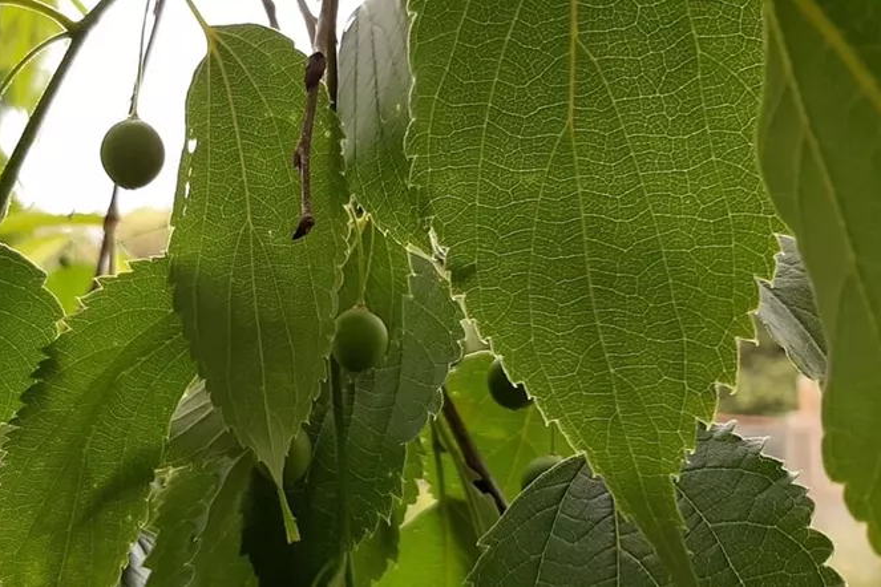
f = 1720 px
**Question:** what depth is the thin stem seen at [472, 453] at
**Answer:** approx. 259 mm

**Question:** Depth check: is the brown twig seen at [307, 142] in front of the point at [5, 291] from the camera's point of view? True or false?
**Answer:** true

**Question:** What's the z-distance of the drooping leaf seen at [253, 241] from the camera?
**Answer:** approx. 210 mm

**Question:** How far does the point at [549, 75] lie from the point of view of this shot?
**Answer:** approx. 186 mm

